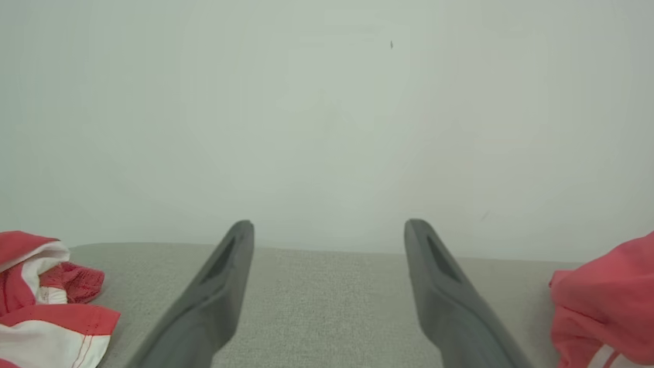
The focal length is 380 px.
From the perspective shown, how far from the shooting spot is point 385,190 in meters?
0.606

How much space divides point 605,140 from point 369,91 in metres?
0.382

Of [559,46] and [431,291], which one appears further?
[559,46]

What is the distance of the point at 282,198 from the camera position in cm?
60.9

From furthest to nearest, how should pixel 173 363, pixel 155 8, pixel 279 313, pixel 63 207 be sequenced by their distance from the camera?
pixel 63 207
pixel 155 8
pixel 279 313
pixel 173 363

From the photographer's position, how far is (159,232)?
2.042 feet

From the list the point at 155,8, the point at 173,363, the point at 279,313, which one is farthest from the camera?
the point at 155,8

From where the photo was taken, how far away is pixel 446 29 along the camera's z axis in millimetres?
544

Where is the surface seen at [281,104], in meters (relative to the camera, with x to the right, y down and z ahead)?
(-0.068, -0.117, 0.571)

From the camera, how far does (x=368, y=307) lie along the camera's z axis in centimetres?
34.6

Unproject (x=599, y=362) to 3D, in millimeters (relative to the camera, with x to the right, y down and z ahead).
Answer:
(196, 127, 251)

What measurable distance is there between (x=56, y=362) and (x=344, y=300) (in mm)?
236

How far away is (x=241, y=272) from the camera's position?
0.301 feet

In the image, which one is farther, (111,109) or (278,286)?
(111,109)

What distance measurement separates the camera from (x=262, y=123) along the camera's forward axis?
0.578 metres

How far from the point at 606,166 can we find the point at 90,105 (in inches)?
32.03

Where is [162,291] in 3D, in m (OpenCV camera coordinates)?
(-0.164, 0.107, 0.361)

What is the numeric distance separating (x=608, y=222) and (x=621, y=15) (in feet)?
1.061

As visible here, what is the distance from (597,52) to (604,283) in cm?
45.3

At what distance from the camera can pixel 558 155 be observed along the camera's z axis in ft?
1.942

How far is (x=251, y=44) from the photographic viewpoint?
54.8 cm

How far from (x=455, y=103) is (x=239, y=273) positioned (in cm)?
54.5

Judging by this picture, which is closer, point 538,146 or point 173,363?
point 173,363
